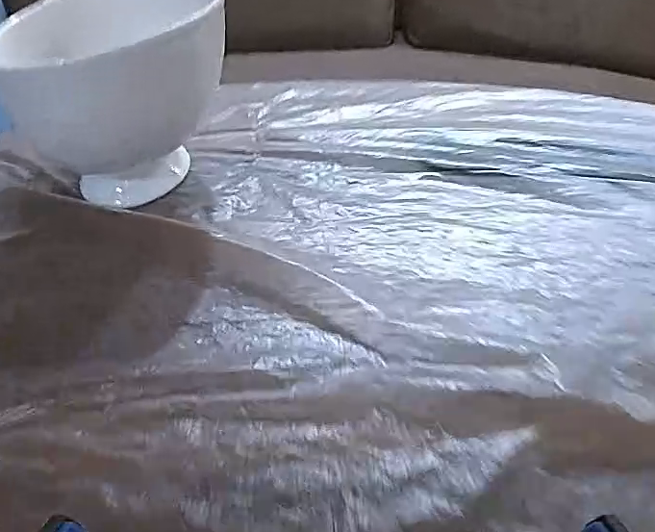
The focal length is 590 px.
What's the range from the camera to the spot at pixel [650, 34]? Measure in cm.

119.6

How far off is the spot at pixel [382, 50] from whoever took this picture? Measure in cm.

125.6

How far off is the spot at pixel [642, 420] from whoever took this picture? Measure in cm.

13.2

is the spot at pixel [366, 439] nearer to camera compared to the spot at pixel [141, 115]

Yes.

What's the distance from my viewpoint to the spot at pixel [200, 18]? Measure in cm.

15.6

